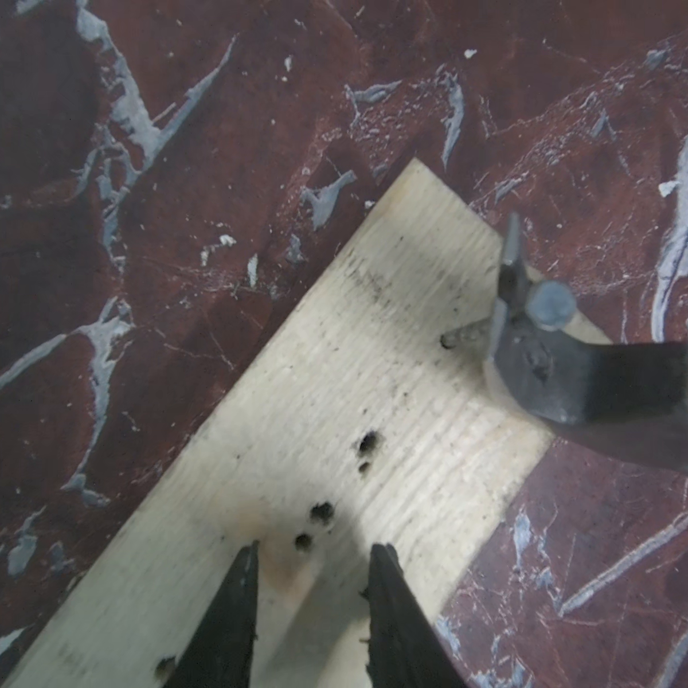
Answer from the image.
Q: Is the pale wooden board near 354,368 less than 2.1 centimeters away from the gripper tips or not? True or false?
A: false
